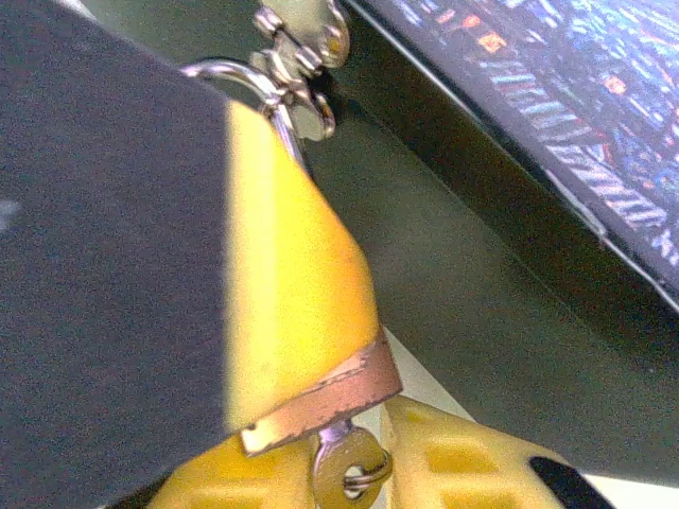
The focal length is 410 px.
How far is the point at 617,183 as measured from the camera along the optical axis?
0.264 feet

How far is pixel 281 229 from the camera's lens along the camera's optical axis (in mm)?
44

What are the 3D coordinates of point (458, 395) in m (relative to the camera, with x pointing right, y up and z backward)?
(0.045, -0.054, -0.158)

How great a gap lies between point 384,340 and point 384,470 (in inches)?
0.98

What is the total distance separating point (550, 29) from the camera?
0.302ft

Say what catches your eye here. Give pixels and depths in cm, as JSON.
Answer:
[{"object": "key", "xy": [334, 464], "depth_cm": 7.1}]

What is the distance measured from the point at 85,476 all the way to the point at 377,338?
0.158ft

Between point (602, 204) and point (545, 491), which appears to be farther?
point (602, 204)

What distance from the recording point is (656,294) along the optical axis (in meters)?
0.07

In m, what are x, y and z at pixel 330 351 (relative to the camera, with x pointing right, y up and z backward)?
(-0.001, -0.012, -0.050)

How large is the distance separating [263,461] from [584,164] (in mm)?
80

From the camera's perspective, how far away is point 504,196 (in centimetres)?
8.5

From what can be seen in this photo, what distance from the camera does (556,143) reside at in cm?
8.1

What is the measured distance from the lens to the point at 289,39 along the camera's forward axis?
0.10 meters

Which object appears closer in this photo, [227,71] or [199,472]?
[199,472]

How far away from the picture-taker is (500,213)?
8.9 cm

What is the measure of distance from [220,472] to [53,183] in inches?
1.94

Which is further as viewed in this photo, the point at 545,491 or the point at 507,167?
the point at 507,167
